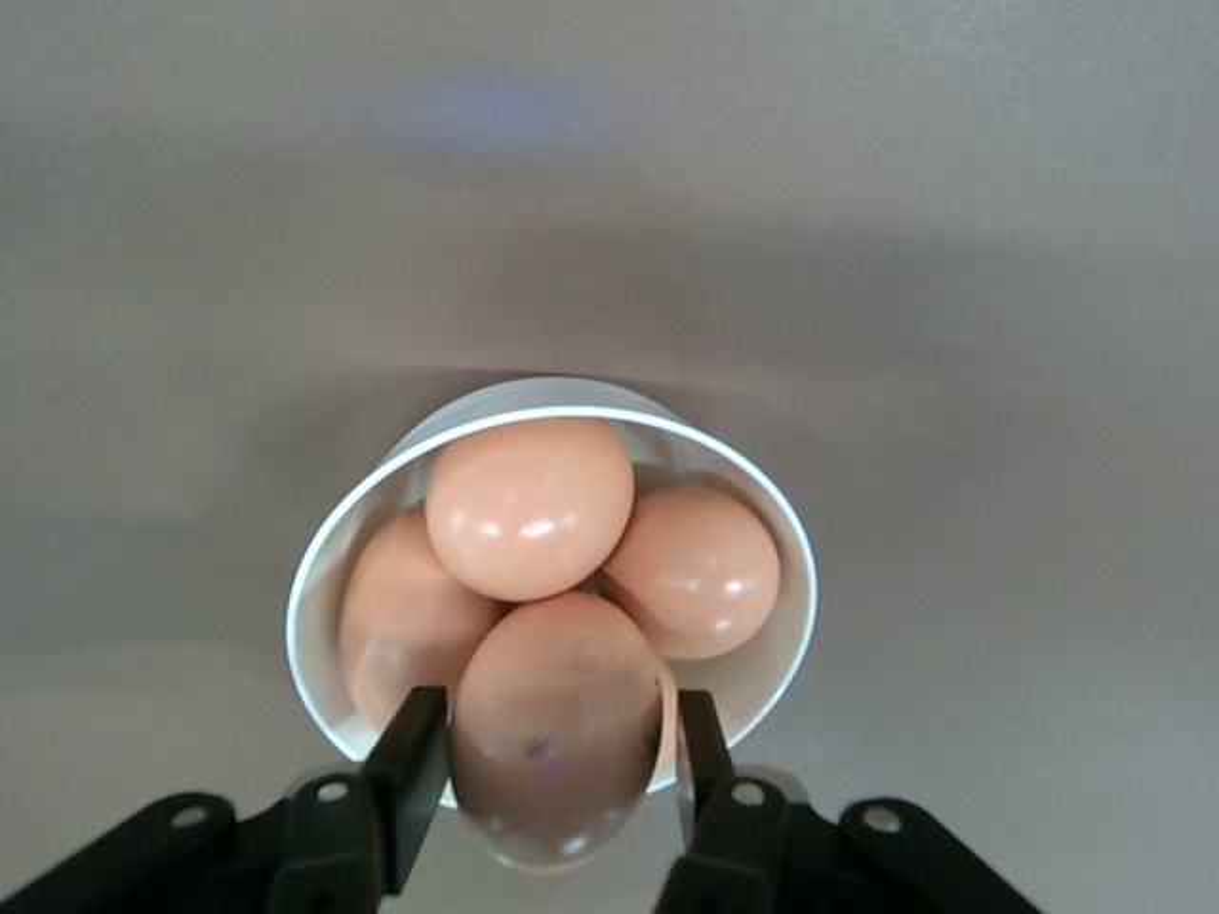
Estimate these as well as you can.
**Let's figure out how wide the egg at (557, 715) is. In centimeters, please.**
The span of the egg at (557, 715) from edge to edge is 3.9 cm.

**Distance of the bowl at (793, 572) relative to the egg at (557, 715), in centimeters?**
The direct distance between the egg at (557, 715) and the bowl at (793, 572) works out to 6.8 cm.

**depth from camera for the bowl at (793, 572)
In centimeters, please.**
The bowl at (793, 572) has a depth from the camera of 17.1 cm.

